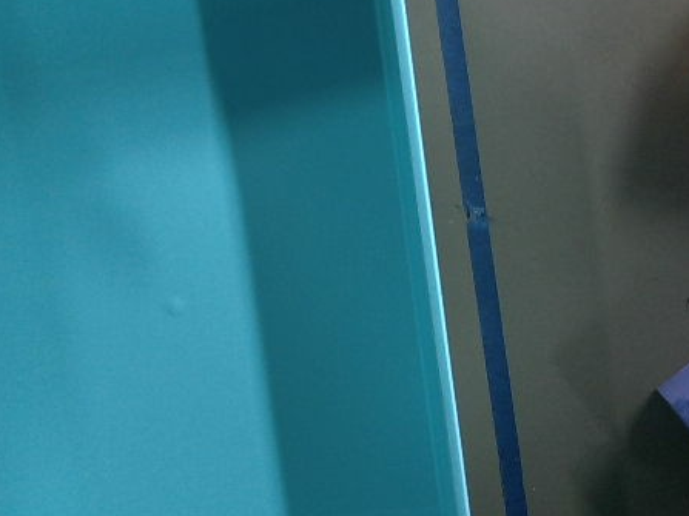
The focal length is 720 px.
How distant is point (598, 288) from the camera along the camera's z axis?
1.056ft

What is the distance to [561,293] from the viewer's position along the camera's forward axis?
0.324 m

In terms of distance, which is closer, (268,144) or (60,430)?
(268,144)

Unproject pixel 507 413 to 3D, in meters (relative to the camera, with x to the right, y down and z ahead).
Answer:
(0.076, 0.073, 0.334)

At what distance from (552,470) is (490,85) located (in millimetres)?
181

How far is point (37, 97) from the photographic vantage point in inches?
13.18

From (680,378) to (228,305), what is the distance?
0.209 metres

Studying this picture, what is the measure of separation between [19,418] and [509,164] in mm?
262

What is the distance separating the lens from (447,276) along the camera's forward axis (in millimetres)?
328

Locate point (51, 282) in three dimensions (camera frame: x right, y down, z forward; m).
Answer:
(-0.137, 0.011, 0.346)

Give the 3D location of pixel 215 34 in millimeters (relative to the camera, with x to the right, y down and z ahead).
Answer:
(-58, -101, 323)

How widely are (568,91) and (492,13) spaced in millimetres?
48

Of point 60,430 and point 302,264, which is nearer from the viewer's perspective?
point 302,264

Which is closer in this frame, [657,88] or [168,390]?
[657,88]

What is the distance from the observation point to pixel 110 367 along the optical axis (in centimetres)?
34.9

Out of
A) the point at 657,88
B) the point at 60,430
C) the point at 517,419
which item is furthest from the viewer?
the point at 60,430

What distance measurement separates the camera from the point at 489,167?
320mm

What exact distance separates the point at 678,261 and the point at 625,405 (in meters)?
0.071

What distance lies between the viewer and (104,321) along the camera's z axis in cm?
34.6

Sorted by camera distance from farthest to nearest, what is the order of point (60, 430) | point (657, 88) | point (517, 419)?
point (60, 430) > point (517, 419) > point (657, 88)

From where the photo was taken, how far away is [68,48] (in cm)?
33.0

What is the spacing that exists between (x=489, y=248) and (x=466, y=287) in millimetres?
21

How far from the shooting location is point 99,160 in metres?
0.336
